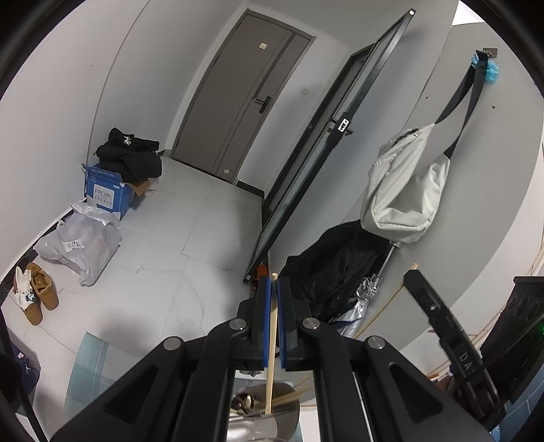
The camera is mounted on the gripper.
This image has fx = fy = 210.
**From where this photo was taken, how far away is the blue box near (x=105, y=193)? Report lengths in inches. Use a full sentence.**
The blue box near (x=105, y=193) is at a depth of 35.8 inches.

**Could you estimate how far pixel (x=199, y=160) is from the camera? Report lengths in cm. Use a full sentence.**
The z-distance from the camera to pixel (x=199, y=160) is 225.5 centimetres.

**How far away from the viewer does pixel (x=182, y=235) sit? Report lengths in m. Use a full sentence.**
From the lens, pixel (x=182, y=235) is about 1.257 metres away.

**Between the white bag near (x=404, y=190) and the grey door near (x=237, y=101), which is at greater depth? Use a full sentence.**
Between the white bag near (x=404, y=190) and the grey door near (x=237, y=101), the greater distance from the camera belongs to the grey door.

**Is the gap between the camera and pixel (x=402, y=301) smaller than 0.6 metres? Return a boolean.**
true

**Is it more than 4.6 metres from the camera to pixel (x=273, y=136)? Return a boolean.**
false

